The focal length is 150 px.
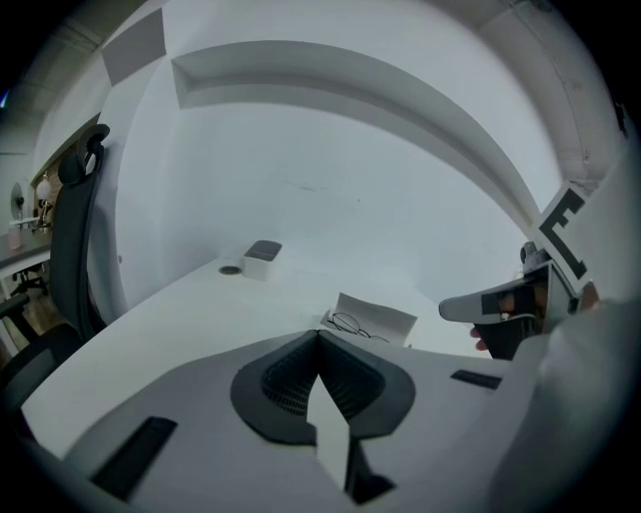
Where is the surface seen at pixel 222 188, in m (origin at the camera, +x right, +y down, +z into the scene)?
(-0.303, -0.219, 0.407)

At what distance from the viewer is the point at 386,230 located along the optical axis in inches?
19.05

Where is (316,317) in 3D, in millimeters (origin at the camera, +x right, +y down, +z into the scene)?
(-3, 118, 288)

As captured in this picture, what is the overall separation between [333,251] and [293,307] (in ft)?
0.807

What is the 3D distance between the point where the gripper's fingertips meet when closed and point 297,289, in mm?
281

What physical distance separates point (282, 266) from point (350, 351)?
0.439m

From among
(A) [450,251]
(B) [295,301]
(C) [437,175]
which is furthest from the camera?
(A) [450,251]

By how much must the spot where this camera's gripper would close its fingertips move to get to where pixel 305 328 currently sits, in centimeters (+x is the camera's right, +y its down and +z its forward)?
(-3.0, 7.1, 14.2)

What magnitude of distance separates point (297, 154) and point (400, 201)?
0.360 meters

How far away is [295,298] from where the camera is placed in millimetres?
340

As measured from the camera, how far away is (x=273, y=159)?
0.395 meters

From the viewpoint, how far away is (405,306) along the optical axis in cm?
39.6

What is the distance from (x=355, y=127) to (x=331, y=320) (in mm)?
534

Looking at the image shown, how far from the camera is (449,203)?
0.464 m

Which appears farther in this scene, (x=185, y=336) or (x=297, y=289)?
(x=297, y=289)

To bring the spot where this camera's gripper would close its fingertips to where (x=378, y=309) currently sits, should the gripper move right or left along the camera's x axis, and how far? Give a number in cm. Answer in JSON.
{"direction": "right", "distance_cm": 10.5}

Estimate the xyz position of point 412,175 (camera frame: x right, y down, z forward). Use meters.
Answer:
(0.317, -0.280, 0.429)

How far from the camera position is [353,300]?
0.962 ft

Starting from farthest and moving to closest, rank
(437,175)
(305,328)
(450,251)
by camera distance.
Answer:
1. (450,251)
2. (437,175)
3. (305,328)

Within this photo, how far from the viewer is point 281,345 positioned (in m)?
0.084

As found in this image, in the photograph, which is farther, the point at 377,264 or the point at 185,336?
the point at 377,264

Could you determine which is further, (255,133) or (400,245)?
(400,245)

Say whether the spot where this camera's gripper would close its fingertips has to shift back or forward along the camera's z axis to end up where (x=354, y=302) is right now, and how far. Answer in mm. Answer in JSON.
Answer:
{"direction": "forward", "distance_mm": 182}

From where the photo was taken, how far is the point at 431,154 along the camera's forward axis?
40.5 cm

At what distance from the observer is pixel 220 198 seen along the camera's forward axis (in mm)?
416

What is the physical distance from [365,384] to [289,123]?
56.5 cm

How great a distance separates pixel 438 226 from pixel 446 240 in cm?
8.2
